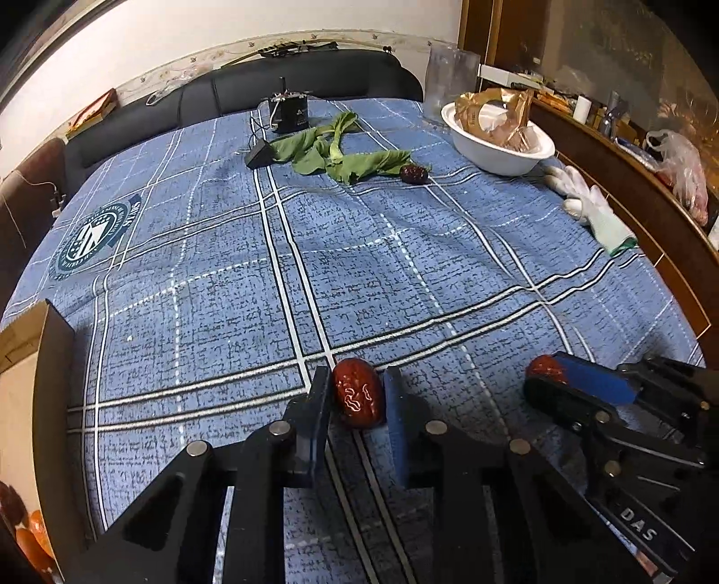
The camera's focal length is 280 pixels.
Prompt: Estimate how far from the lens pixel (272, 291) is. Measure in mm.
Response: 159 mm

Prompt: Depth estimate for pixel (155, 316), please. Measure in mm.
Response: 145 mm

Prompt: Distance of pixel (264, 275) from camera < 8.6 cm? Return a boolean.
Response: False

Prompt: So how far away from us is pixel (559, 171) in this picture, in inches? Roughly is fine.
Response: 11 in

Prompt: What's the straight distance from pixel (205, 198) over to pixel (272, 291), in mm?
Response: 153 mm

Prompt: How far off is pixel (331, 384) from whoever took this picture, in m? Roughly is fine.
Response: 0.12 m

